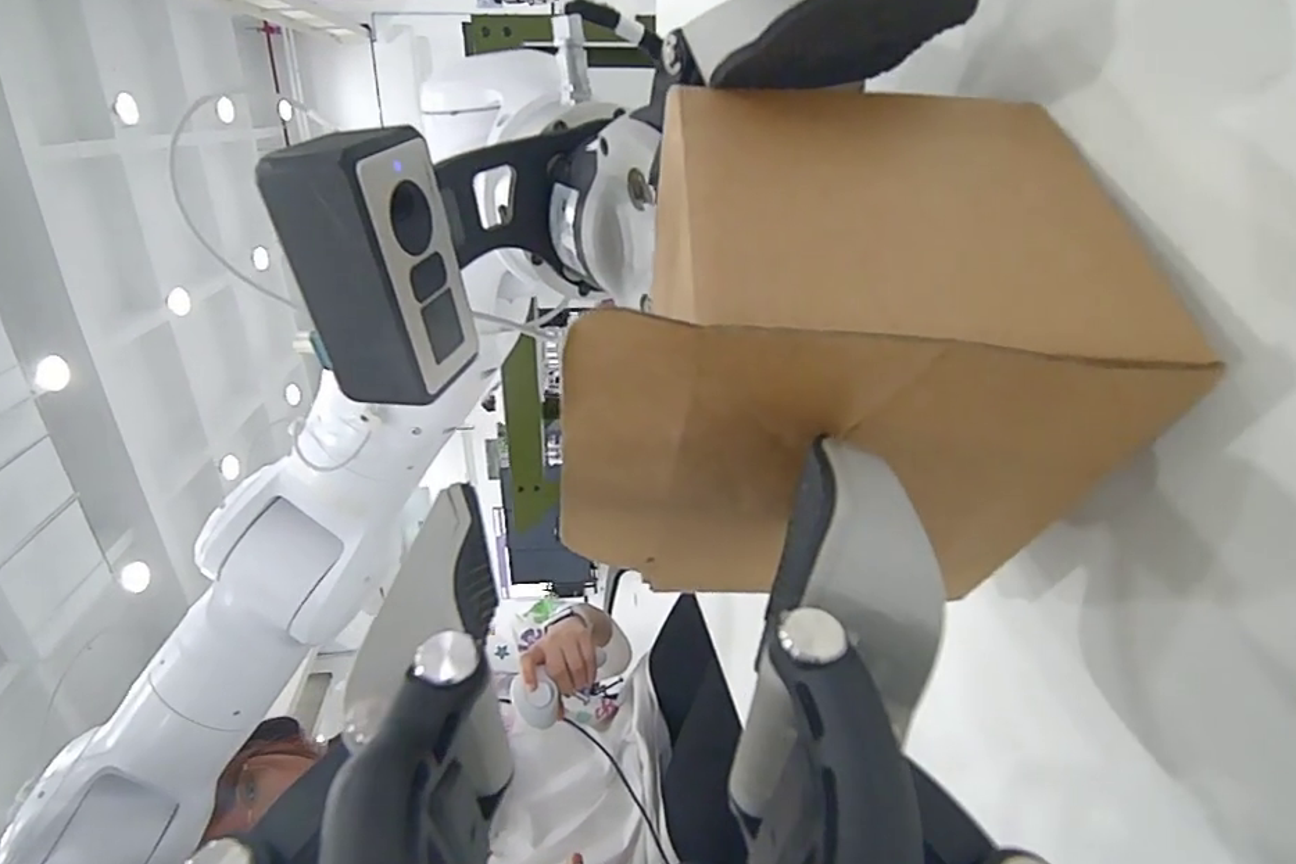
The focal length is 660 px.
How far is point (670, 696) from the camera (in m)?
0.835
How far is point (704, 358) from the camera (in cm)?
10.0
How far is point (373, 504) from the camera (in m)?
0.403
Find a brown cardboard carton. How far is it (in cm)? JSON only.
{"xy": [917, 280], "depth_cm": 10.2}
